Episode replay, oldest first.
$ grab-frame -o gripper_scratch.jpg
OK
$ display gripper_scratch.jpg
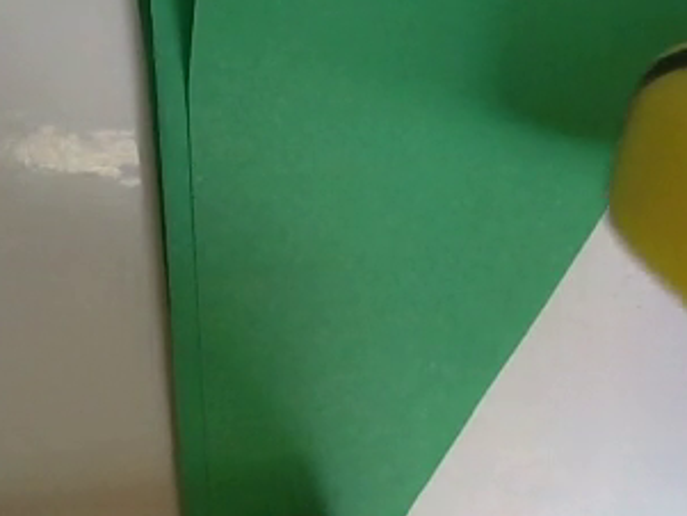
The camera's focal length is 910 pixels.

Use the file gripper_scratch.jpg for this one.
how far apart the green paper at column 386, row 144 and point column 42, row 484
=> 4.6 centimetres.
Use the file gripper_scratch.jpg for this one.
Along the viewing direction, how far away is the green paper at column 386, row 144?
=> 9.1 centimetres.
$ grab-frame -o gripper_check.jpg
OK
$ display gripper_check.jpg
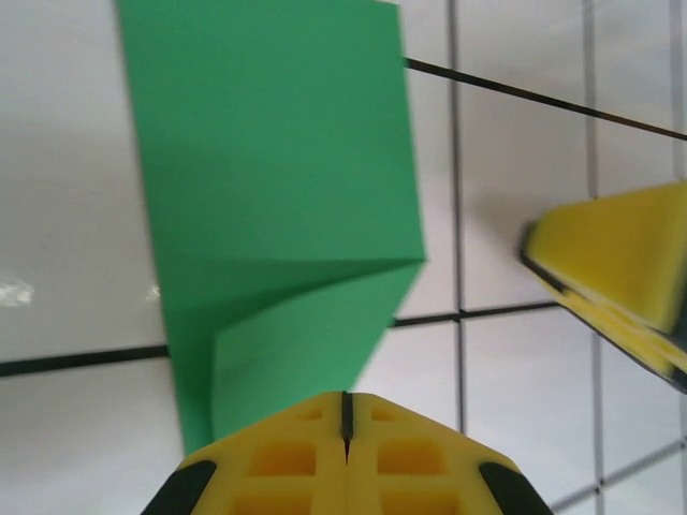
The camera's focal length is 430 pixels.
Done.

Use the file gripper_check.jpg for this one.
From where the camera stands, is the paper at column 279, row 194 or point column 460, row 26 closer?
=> The paper at column 279, row 194.
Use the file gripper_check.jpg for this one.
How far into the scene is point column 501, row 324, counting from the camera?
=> 18.8 centimetres.
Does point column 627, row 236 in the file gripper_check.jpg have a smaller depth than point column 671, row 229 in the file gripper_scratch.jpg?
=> Nope.
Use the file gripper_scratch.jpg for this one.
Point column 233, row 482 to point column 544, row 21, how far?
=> 6.0 centimetres.
